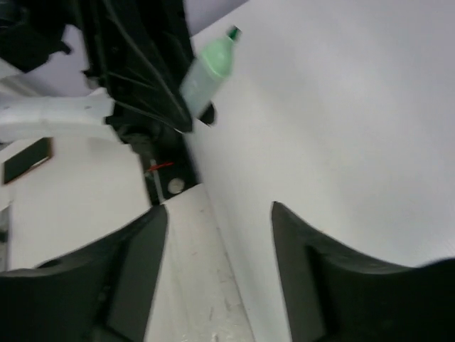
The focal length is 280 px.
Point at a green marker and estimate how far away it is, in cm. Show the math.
Location: (210, 69)
Edges: (196, 58), (225, 79)
Apparent size = √((225 - 196)² + (79 - 58)²) = 36 px
Real size ≈ 2.2 cm
Distance = focal length · real size / apparent size = 280 · 2.2 / 36 = 17.1 cm
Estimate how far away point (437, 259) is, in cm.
31.8
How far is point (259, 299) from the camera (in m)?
0.379
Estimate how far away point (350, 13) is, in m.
0.488
